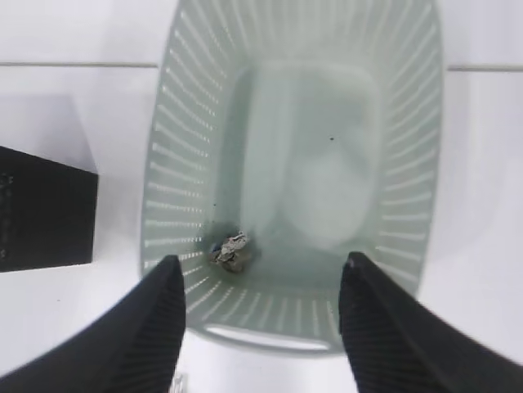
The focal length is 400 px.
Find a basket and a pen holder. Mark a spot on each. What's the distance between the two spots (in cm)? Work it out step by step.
Basket: at (189, 123), depth ≈ 27.6 cm
Pen holder: at (41, 209), depth ≈ 25.9 cm
Offset across the image ≈ 10.8 cm
Depth offset = 27.6 − 25.9 = 1.7 cm
Total distance = √(offset across the image² + depth offset²) = √(10.8² + 1.7²) = 10.9 cm
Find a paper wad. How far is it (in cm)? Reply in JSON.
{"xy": [233, 250], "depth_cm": 29.4}
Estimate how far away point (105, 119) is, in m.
0.33
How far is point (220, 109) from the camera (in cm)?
31.3
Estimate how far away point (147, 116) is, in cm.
32.8
